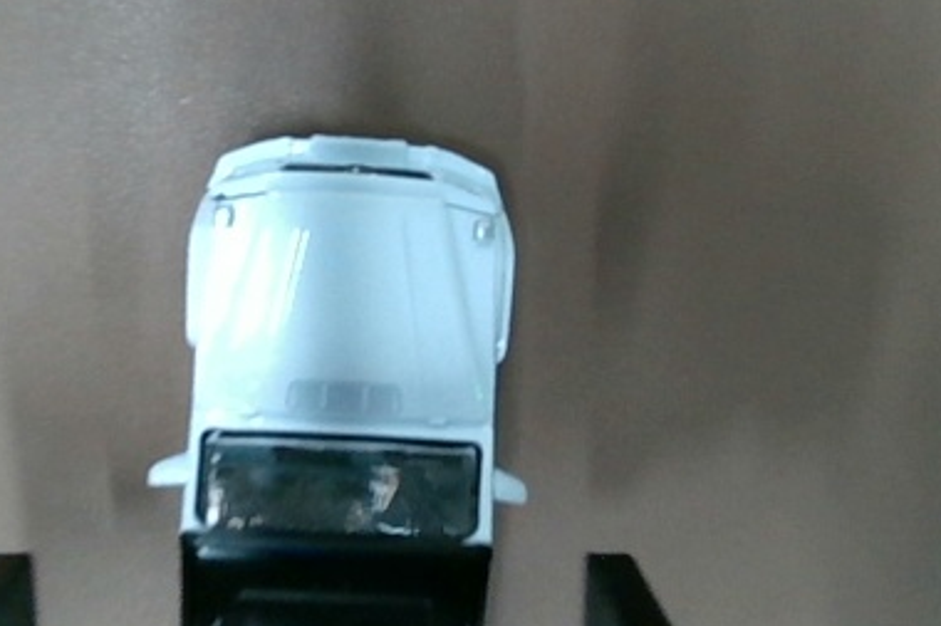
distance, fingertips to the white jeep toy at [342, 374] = 0.045 m
